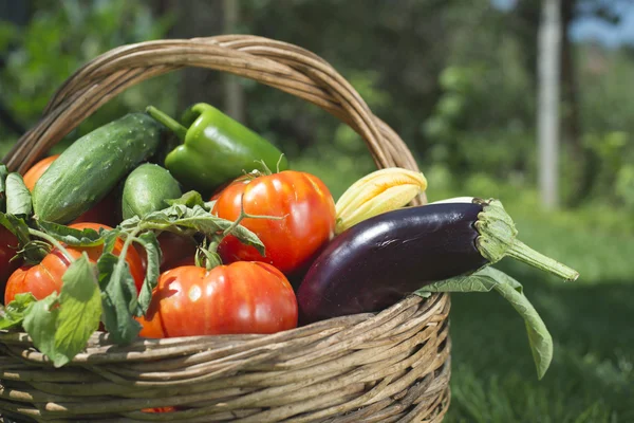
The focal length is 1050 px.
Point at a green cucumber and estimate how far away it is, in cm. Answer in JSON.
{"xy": [94, 167], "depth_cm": 78.7}
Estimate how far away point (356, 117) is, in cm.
83.3
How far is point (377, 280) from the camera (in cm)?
71.9
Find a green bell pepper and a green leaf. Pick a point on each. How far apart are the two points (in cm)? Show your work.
Green bell pepper: pixel (215, 148), depth ≈ 82.5 cm
Green leaf: pixel (515, 299), depth ≈ 76.6 cm
Difference in the image plane ≈ 25.2 cm
Depth difference = 82.5 - 76.6 = 5.9 cm
Straight-line distance = sqrt(difference in the image plane^2 + depth difference^2) = sqrt(25.2^2 + 5.9^2) = 25.9 cm
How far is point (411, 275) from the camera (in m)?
0.72
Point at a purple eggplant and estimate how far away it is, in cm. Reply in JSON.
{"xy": [411, 255], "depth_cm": 72.0}
